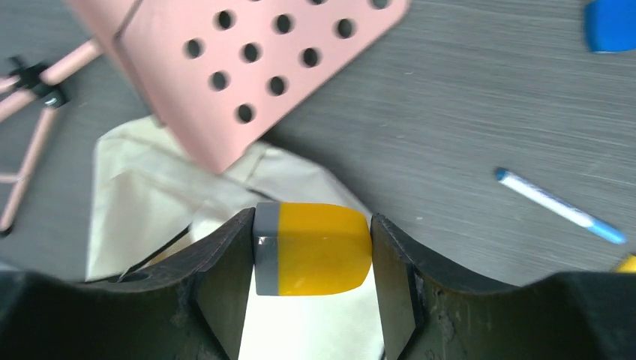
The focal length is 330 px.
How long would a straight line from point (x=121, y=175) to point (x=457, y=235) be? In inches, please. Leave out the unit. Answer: 14.9
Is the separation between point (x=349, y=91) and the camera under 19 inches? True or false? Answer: true
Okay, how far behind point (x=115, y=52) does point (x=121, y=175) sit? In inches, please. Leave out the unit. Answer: 2.1
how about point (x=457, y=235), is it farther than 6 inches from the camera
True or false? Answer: true
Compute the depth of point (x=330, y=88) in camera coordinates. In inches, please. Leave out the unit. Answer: 13.9
